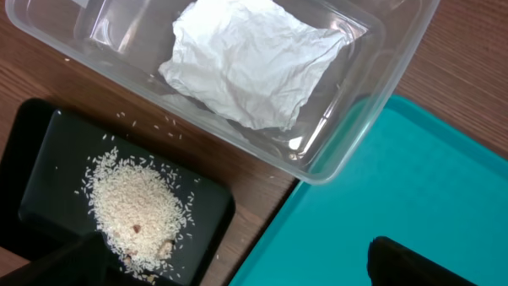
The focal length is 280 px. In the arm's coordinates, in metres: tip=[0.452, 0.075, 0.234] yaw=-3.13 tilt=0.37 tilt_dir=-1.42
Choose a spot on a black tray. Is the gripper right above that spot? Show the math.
Black tray: at (36, 218)
Where the gripper would land: (249, 160)
Error right in the image ≈ -0.284 m
Error up in the image ≈ -0.084 m
Image right, in the arm's axes = (cos(yaw), sin(yaw)) = (cos(-3.13), sin(-3.13)) = (-1.000, -0.012)
Image up, in the arm's axes = (-sin(yaw), cos(yaw)) = (0.012, -1.000)
Move = error right × image right + error up × image up = -0.284 × (-1.000, -0.012) + (-0.084) × (0.012, -1.000) = (0.283, 0.087) m
New position = tip + move = (0.452, 0.075) + (0.283, 0.087) = (0.735, 0.162) m
Length of the move = √(0.283² + 0.087²) = 0.296 m
Lined up (within 0.02 m)? 0.296 ≥ 0.02, so no
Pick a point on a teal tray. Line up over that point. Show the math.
Teal tray: at (417, 191)
Where the gripper would land: (249, 160)
Error right in the image ≈ 0.199 m
Error up in the image ≈ -0.033 m
Image right, in the arm's axes = (cos(yaw), sin(yaw)) = (cos(-3.13), sin(-3.13)) = (-1.000, -0.012)
Image up, in the arm's axes = (-sin(yaw), cos(yaw)) = (0.012, -1.000)
Move = error right × image right + error up × image up = 0.199 × (-1.000, -0.012) + (-0.033) × (0.012, -1.000) = (-0.199, 0.031) m
New position = tip + move = (0.452, 0.075) + (-0.199, 0.031) = (0.253, 0.106) m
Length of the move = √((-0.199)² + 0.031²) = 0.201 m
Lined up to begin with (within 0.02 m)? 0.201 ≥ 0.02, so no
